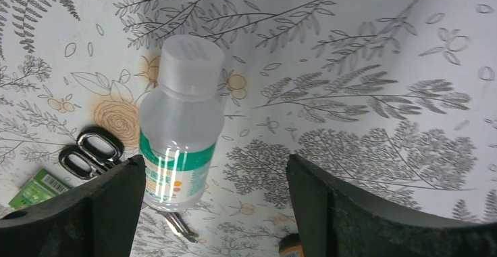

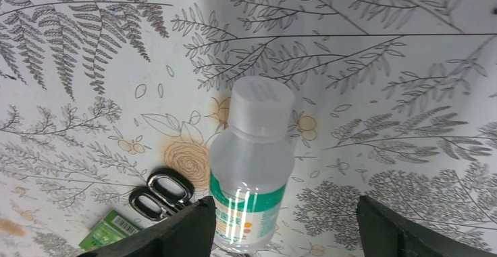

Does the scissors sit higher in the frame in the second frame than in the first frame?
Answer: no
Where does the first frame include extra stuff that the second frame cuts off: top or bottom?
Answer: bottom
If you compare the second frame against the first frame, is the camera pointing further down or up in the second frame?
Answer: up
